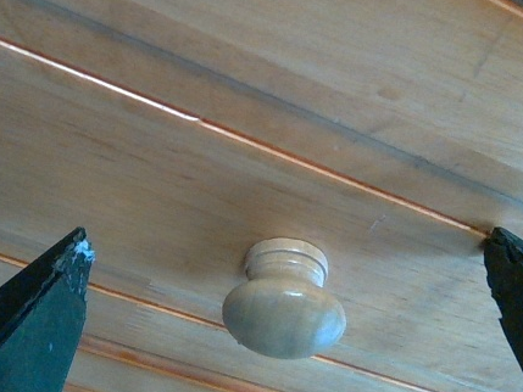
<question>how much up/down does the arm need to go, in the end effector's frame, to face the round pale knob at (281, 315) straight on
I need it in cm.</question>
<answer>1.1 centimeters down</answer>
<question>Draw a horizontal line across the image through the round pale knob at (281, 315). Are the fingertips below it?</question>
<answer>no</answer>
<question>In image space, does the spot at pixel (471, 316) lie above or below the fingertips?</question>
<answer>below</answer>
